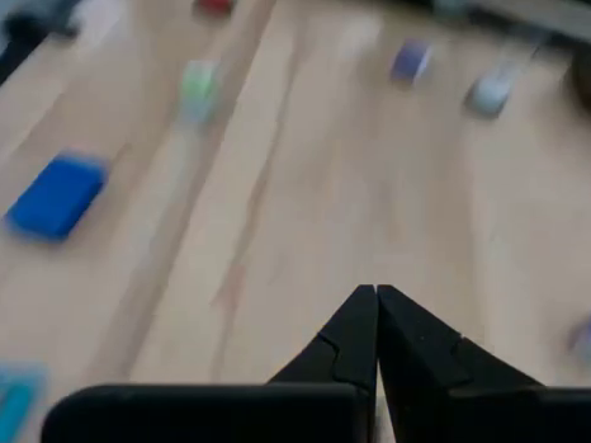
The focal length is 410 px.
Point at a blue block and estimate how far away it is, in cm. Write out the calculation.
Pixel: (48, 208)
Opposite edges: (30, 234), (85, 158)
Span in the image = √((85 - 30)² + (234 - 158)²) = 94 px
Real span ≈ 6.6 cm
Distance = focal length × real span / span in the image = 410 × 6.6 / 94 = 28.8 cm
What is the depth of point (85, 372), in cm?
23.3
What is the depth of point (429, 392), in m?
0.06
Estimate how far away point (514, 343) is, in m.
0.31
